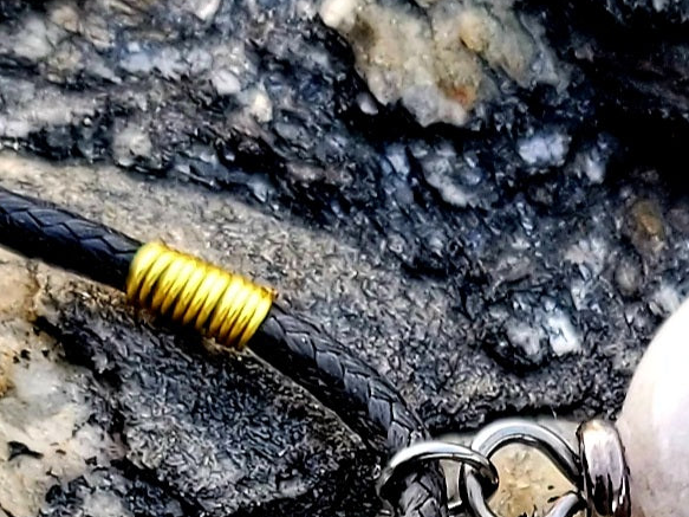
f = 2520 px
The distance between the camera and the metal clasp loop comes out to 11 cm.
